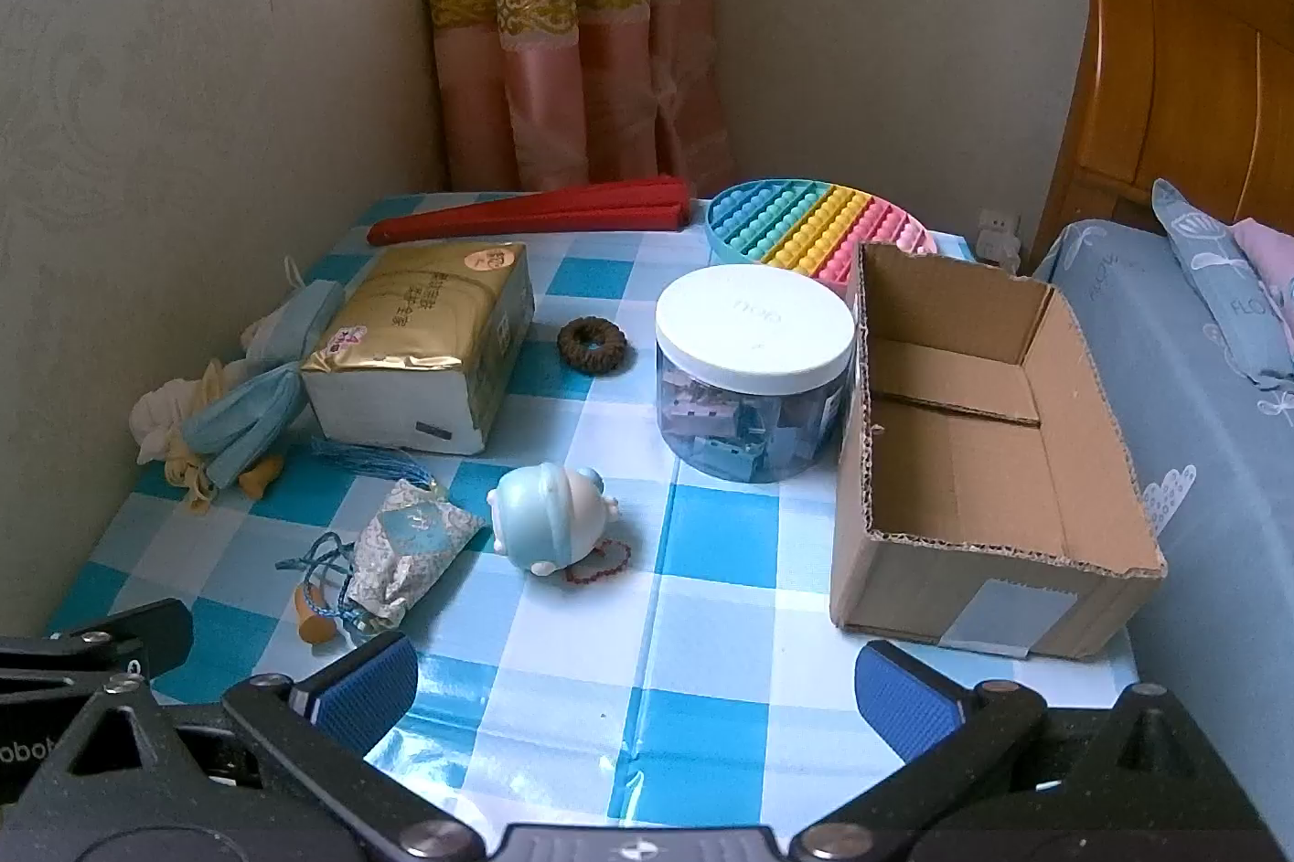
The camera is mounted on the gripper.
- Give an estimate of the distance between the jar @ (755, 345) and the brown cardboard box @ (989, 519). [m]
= 0.152
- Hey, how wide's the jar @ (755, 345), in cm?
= 9.1
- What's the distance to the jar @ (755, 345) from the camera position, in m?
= 0.305
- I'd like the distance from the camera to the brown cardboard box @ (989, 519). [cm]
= 31.8
